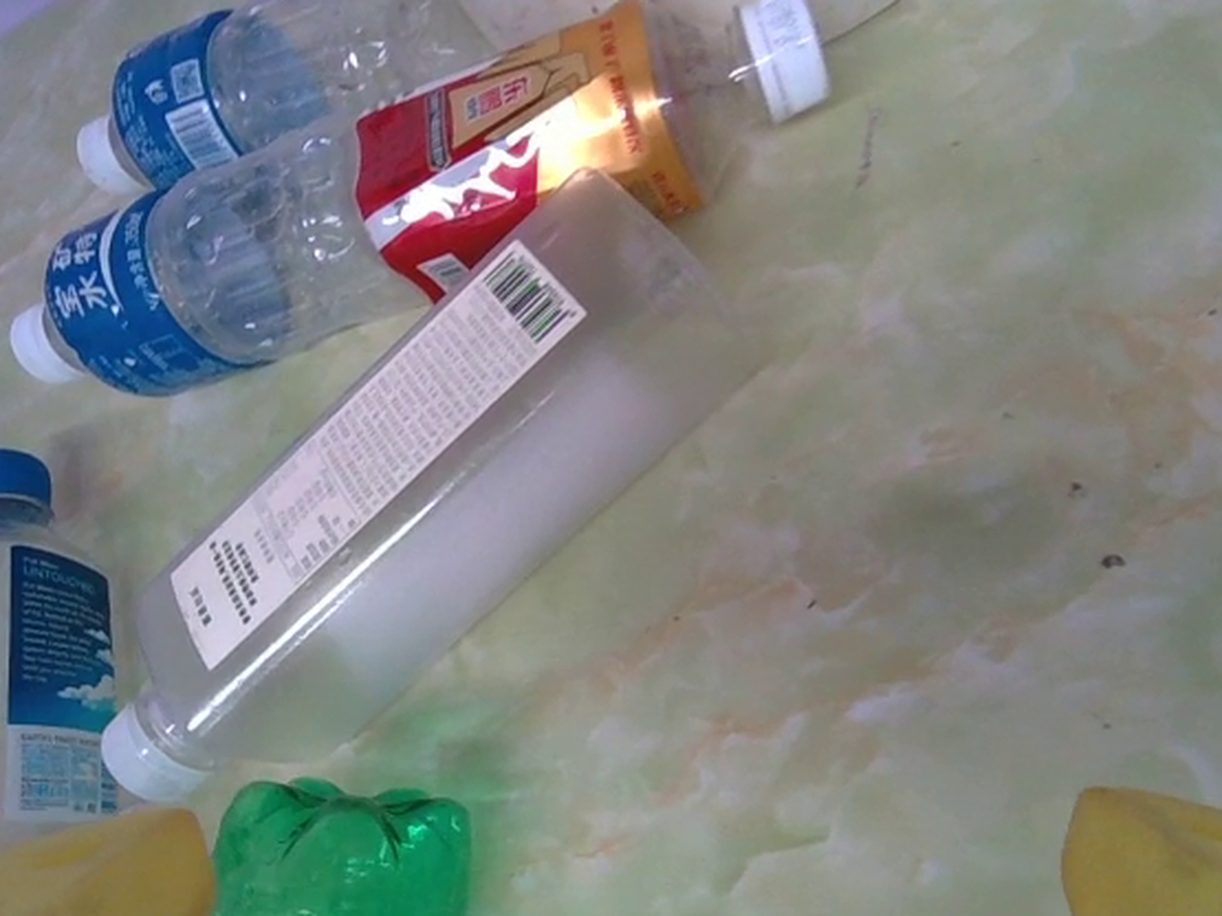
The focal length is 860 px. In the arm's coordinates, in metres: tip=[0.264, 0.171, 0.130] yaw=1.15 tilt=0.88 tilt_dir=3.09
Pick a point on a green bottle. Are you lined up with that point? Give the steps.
Green bottle: pixel (329, 914)
Where the gripper would land, going straight down: (846, 837)
Offset right in the image ≈ -0.103 m
Offset up in the image ≈ -0.013 m
Image right, in the arm's axes = (cos(yaw), sin(yaw)) = (cos(1.15), sin(1.15)) = (0.408, 0.913)
Image up, in the arm's axes = (-sin(yaw), cos(yaw)) = (-0.913, 0.408)
Move = offset right * image right + offset up * image up = -0.103 * (0.408, 0.913) + (-0.013) * (-0.913, 0.408) = (-0.030, -0.099) m
Goal = tip + move = (0.264, 0.171) + (-0.030, -0.099) = (0.234, 0.072) m
Distance to move = sqrt((-0.030)^2 + (-0.099)^2) = 0.103 m
Lined up (within 0.02 m)? 0.103 >= 0.02, so no
